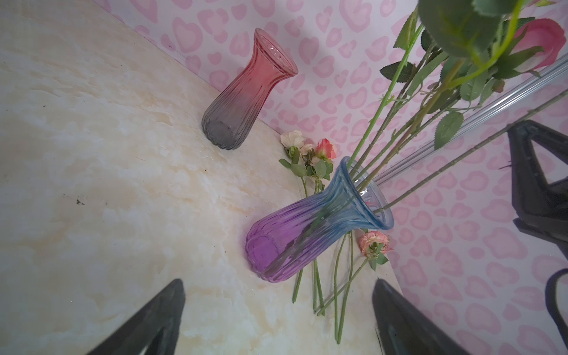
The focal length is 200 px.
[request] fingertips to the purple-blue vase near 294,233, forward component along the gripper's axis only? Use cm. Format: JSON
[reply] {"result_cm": 16.6}
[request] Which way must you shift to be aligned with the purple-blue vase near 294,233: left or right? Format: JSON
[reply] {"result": "right"}
